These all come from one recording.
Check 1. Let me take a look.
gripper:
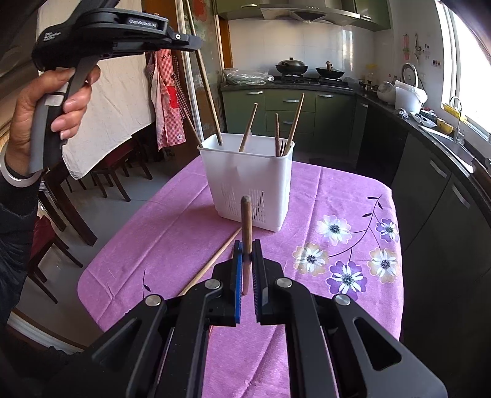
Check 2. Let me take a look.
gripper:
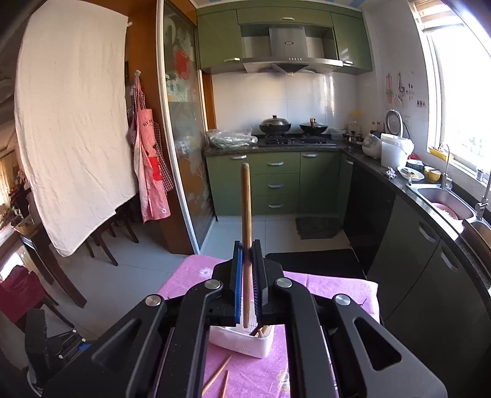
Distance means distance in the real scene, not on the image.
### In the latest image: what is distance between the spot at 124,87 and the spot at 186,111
0.550 m.

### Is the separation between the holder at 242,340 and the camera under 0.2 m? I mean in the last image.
No.

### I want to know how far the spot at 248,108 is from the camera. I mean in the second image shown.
1.967 m.

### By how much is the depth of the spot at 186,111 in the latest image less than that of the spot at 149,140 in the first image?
0.758 m.

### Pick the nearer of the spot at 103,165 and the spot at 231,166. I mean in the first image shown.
The spot at 231,166.

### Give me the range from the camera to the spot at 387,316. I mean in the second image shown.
0.716 m.

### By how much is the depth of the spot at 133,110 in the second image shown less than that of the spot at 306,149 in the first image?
0.815 m.

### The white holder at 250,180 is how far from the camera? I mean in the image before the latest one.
0.283 m.

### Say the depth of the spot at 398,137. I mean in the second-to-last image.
0.781 m.

